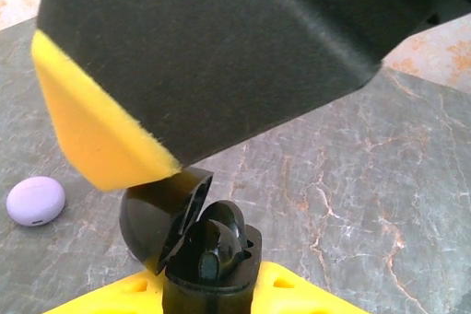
To sit at the horizontal centre of the frame, the lid at pixel <158, 224> should move right.
Horizontally in the image, the lid at pixel <158, 224> is, relative to the lilac puck at pixel <36, 201>, to the right.
In this photo, the way the black case at pixel <204, 308> must go, left or right, to reach the lilac puck at pixel <36, 201> is left.
the lilac puck at pixel <36, 201> is the destination; in depth from the camera, the black case at pixel <204, 308> goes farther
In terms of distance from the viewer, the lid at pixel <158, 224> is, compared with the lilac puck at pixel <36, 201>, closer.
Along the image's vertical axis, the lid at pixel <158, 224> is displaced from the black case at pixel <204, 308> in this direction: up.
